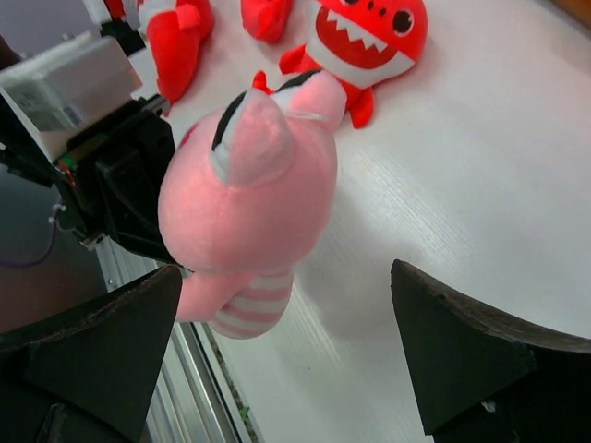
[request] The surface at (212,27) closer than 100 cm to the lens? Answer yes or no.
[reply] yes
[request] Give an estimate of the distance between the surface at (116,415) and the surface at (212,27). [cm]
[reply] approximately 62.0 cm
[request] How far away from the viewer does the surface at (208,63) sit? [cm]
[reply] approximately 56.6 cm
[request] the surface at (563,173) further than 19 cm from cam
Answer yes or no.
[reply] yes
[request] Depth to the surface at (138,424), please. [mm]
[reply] approximately 110 mm
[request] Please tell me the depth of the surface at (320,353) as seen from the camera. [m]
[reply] approximately 0.360 m
